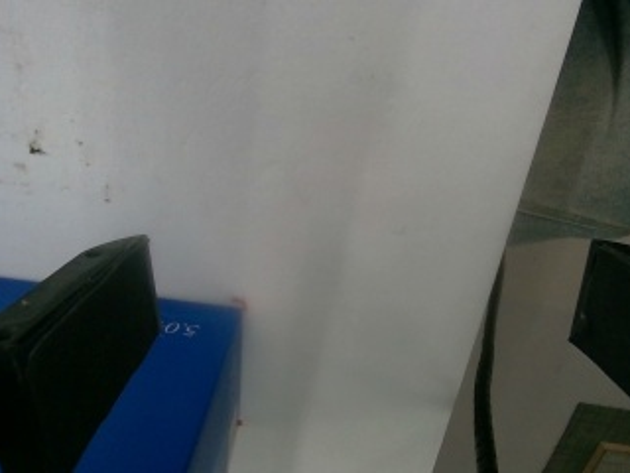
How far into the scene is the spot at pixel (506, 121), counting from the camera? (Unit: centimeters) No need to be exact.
Roughly 21cm.
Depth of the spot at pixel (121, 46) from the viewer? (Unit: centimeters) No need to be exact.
Approximately 20cm.
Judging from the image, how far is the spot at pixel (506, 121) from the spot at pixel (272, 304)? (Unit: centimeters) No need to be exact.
I'd say 16cm.
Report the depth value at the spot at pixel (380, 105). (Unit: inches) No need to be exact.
Close to 8in.
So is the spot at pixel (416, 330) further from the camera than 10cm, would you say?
yes
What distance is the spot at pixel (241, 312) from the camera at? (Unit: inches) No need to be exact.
Approximately 10in.
